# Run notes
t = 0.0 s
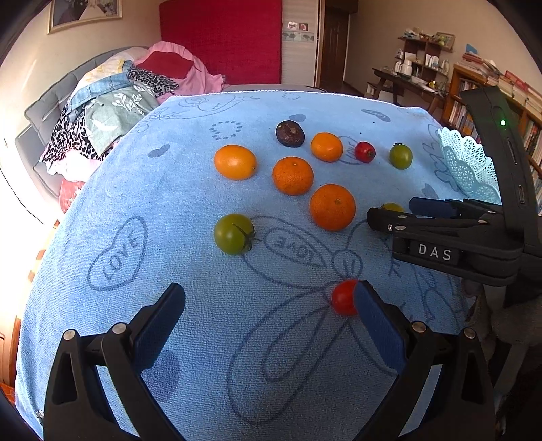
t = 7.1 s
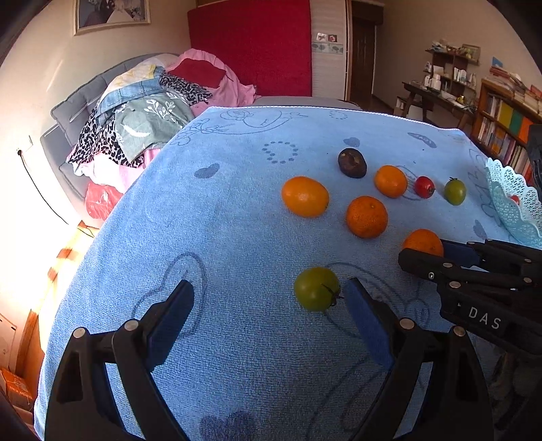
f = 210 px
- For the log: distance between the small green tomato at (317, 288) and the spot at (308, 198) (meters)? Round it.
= 0.09
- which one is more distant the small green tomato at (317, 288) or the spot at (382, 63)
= spot at (382, 63)
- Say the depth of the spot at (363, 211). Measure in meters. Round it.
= 0.16
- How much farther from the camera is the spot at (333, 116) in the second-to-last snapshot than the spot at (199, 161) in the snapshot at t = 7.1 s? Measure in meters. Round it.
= 0.07
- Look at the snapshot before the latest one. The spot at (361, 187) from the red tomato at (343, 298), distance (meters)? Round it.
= 0.14
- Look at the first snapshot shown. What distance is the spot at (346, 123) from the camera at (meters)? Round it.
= 0.33
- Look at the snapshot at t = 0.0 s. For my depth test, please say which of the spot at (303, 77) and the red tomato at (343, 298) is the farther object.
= spot at (303, 77)
